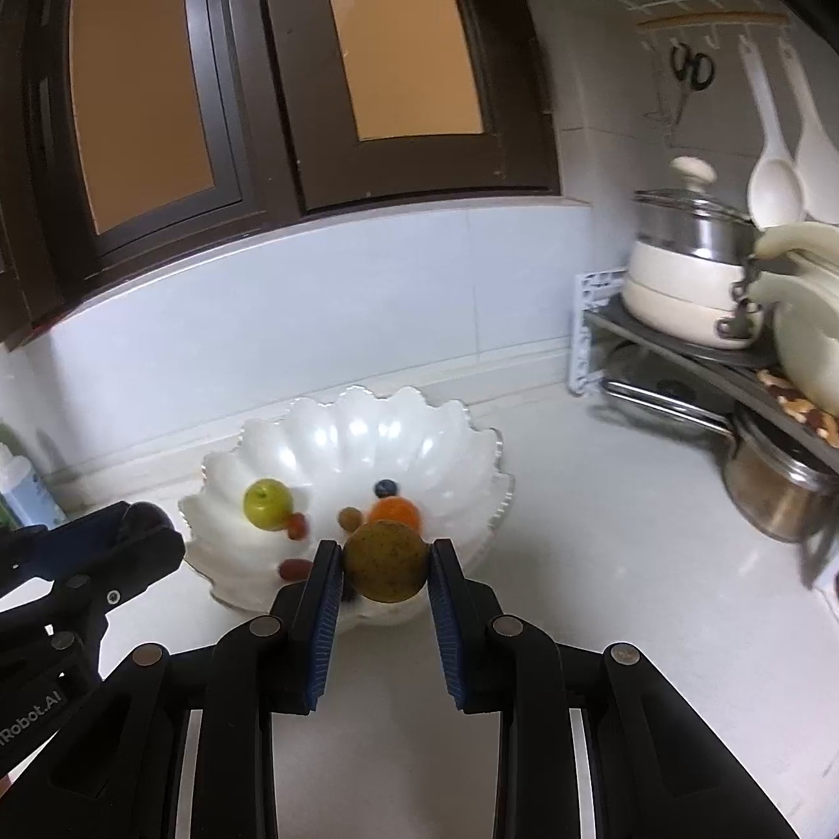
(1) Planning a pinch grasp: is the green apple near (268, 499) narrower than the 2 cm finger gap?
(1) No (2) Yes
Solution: (1) No
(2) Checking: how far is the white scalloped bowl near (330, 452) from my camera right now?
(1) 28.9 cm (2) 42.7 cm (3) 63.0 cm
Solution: (2) 42.7 cm
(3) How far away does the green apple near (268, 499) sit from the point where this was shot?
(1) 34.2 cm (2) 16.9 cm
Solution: (1) 34.2 cm
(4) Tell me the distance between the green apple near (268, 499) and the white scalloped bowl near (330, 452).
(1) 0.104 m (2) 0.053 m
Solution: (1) 0.104 m
